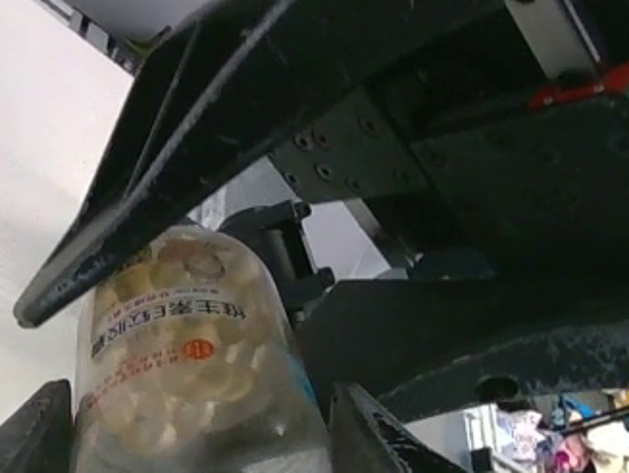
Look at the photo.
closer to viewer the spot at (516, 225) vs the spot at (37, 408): spot at (37, 408)
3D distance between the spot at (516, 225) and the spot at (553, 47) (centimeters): 4.1
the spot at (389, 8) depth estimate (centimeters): 12.6
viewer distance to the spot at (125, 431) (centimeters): 12.4
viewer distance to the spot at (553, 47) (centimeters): 14.1
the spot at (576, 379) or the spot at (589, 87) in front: spot at (589, 87)
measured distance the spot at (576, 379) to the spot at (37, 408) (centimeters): 10.9
